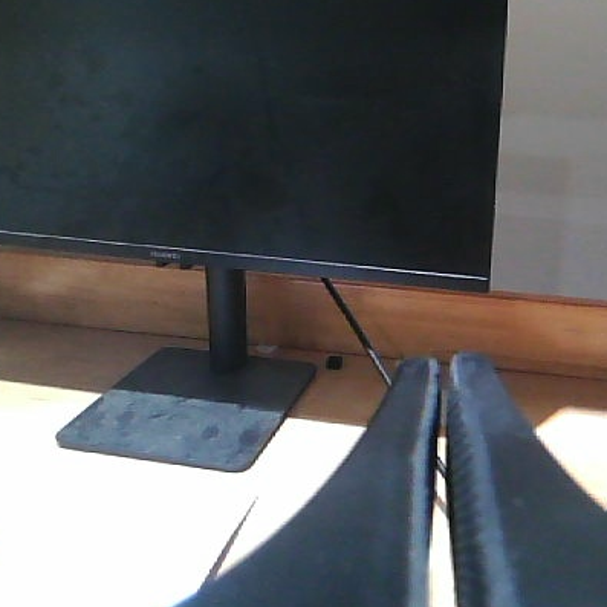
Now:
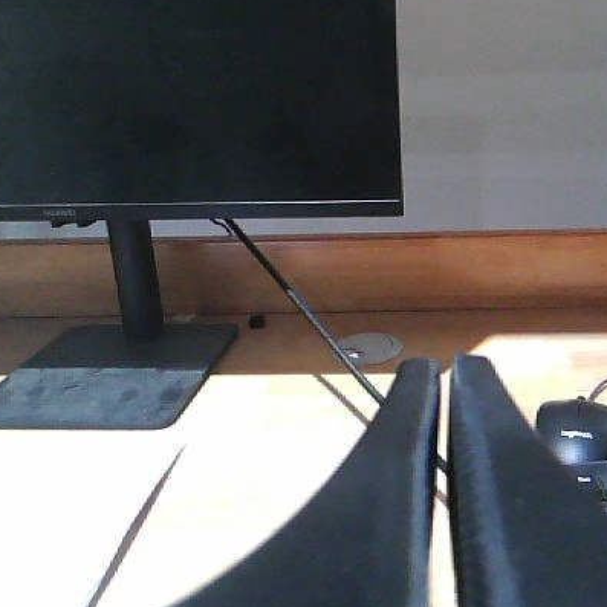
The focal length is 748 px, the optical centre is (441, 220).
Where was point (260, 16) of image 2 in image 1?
[371, 88]
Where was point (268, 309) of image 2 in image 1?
[346, 350]
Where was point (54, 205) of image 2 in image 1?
[160, 247]
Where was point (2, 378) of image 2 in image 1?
[96, 397]
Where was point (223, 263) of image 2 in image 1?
[307, 301]
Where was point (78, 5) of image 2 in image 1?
[201, 64]
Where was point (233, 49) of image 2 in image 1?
[341, 118]
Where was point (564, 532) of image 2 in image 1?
on the gripper
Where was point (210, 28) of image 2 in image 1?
[321, 96]
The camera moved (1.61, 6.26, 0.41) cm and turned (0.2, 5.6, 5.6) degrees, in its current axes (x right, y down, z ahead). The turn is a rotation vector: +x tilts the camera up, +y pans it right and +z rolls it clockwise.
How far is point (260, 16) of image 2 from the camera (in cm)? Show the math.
Match in image 1: (371, 88)
Lens distortion: small
Without the rotation = (371, 88) rotated by (-0.2, -5.6, -5.6) degrees = (284, 100)
Disparity in y = 100 - 16 = 84 px
Pixels from centre = 100 - 220 = -120 px
Depth = (focal length × move down - pixels from centre × move ahead) / disparity = (748 × 6.26 - (-120) × 0.41) / 84 = (4682.48 - (-49.2)) / 84 = 4731.68 / 84 = 56.3 cm
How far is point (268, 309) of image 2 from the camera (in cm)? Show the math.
Match in image 1: (346, 350)
Lens distortion: small
Without the rotation = (346, 350) rotated by (-0.2, -5.6, -5.6) degrees = (284, 367)
Disparity in y = 367 - 309 = 58 px
Pixels from centre = 367 - 220 = 147 px
Depth = (focal length × move down - pixels from centre × move ahead) / disparity = (748 × 6.26 - 147 × 0.41) / 58 = (4682.48 - 60.27) / 58 = 4622.21 / 58 = 79.7 cm
